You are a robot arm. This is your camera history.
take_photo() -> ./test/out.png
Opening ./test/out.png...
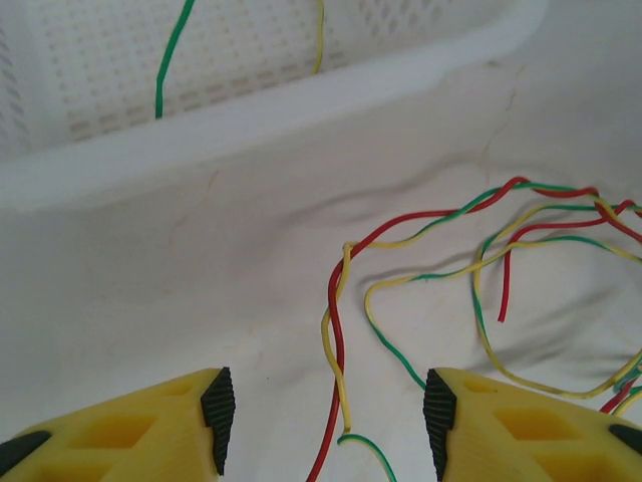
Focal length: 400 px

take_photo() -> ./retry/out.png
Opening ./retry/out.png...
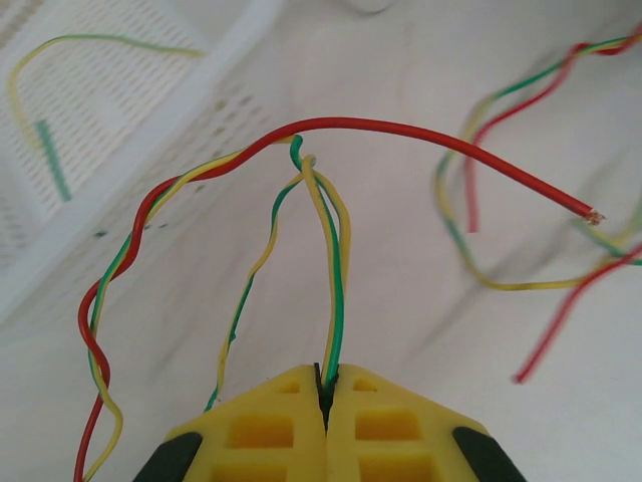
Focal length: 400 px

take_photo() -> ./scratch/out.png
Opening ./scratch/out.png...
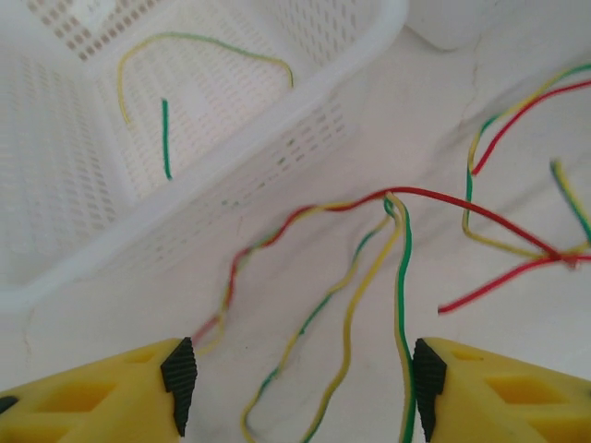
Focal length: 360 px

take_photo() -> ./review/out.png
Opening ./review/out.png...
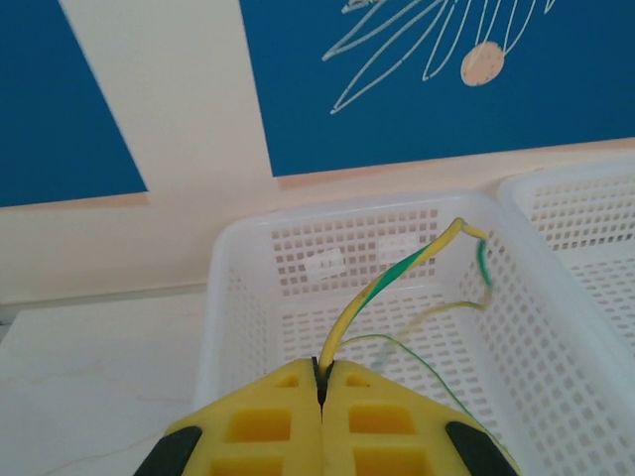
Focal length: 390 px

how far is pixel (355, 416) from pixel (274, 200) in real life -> 34.2 cm
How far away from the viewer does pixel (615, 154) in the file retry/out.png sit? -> 18.7 cm
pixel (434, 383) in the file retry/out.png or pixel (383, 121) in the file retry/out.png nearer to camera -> pixel (434, 383) in the file retry/out.png
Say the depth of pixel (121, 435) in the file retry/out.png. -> 23.8 cm
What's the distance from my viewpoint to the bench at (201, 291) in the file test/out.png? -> 21.0 cm
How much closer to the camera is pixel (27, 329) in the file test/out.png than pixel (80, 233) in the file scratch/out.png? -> 5.1 cm
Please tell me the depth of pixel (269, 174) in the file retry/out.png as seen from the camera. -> 24.8 cm
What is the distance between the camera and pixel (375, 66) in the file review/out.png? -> 31.6 cm
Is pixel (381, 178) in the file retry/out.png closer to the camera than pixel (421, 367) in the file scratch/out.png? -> nope
